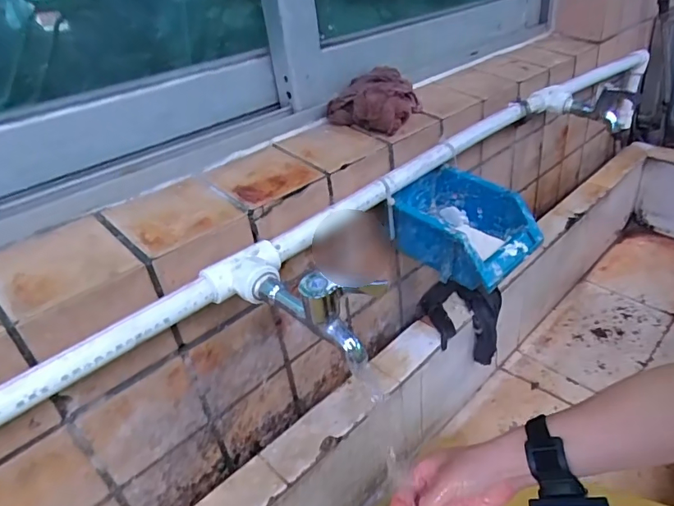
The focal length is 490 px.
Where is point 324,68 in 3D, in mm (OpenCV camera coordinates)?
(-15, -236, 626)

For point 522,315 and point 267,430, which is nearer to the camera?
point 267,430

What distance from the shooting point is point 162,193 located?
518 mm

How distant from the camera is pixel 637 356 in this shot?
2.815 ft

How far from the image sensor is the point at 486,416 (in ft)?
2.586

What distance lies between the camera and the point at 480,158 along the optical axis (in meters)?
0.755

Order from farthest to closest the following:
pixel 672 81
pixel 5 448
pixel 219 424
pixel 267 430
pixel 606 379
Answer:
pixel 672 81, pixel 606 379, pixel 267 430, pixel 219 424, pixel 5 448

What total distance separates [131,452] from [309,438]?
0.630 ft

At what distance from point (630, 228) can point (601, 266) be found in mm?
203

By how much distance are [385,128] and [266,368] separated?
0.324m

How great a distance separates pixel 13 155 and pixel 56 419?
246mm

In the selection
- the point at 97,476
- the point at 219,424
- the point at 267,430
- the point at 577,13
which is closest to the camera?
the point at 97,476

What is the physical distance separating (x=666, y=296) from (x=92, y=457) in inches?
42.03

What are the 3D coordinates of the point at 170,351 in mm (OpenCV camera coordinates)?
(-157, 93, 477)

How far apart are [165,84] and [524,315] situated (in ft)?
2.558

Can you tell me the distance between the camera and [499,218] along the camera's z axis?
62.0 cm

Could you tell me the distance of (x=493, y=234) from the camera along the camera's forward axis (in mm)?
640

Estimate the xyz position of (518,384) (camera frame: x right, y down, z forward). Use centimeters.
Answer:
(32.1, 23.2, 83.7)

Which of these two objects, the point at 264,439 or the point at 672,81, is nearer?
the point at 264,439

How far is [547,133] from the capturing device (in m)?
0.891

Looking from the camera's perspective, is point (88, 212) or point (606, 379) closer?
point (88, 212)

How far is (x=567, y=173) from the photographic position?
1023mm

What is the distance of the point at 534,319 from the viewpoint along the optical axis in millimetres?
983
